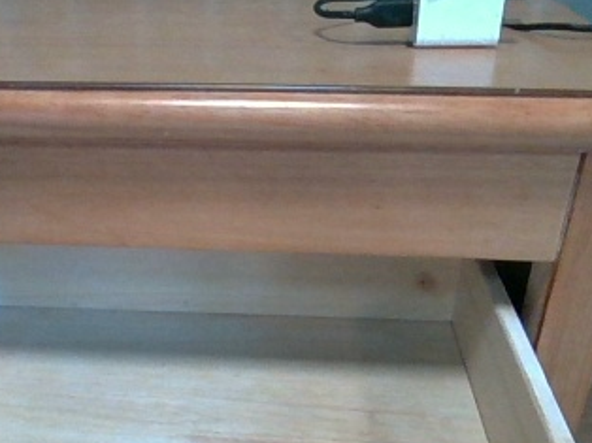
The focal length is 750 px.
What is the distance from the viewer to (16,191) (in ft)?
1.271

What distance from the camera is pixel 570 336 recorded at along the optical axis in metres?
0.435

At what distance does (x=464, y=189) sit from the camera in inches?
15.39

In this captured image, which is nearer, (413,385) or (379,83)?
(379,83)

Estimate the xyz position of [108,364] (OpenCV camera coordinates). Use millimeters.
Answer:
(-121, 93, 471)

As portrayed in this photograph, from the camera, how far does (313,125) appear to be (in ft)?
1.196

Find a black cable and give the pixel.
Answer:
(364, 14)

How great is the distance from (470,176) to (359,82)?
73 millimetres

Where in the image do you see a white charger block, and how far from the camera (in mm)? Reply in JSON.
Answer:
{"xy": [459, 10], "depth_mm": 436}

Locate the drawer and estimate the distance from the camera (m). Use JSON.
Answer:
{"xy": [178, 406], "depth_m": 0.438}

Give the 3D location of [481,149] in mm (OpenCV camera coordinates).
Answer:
(88, -34, 377)

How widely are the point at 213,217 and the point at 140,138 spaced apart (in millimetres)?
58

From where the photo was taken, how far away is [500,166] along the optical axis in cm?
38.6

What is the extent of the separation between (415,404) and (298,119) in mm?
193

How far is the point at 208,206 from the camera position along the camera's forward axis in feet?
1.288

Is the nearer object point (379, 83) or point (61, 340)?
point (379, 83)

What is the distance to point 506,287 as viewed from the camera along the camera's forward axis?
1.492ft

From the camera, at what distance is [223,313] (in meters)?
0.528

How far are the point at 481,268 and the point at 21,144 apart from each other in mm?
274
